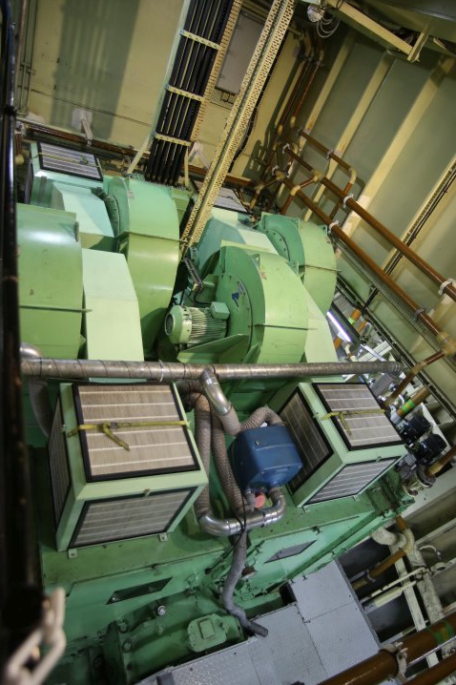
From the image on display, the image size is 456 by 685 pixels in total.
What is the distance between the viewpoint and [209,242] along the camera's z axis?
16.5 ft

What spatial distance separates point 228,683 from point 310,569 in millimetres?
1546

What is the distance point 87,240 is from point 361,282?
4.15 meters

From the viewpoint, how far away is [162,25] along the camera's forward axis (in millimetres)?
6635

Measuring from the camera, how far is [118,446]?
7.09 ft

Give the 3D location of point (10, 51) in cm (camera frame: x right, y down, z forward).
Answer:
(-115, -153, 217)

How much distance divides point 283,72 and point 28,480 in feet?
29.8

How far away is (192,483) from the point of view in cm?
219

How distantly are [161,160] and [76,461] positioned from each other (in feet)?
14.8

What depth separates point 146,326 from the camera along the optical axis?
13.5ft

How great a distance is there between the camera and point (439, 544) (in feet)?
17.1

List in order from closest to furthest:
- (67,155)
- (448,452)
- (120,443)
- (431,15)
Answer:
1. (120,443)
2. (431,15)
3. (448,452)
4. (67,155)

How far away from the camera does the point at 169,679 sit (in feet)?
9.78

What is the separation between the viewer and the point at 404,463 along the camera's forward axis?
4.04 meters

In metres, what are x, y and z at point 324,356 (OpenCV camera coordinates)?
(0.90, 0.13, 3.71)

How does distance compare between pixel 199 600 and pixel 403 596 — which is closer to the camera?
pixel 199 600

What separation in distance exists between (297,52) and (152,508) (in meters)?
8.60

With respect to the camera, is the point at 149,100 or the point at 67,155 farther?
the point at 149,100

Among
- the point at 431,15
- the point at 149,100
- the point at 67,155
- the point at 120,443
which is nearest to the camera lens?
the point at 120,443

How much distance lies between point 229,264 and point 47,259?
1844mm

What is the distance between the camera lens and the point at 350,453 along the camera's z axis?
280cm

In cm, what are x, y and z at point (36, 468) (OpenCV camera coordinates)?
(-128, 85, 268)

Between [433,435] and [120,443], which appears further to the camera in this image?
[433,435]
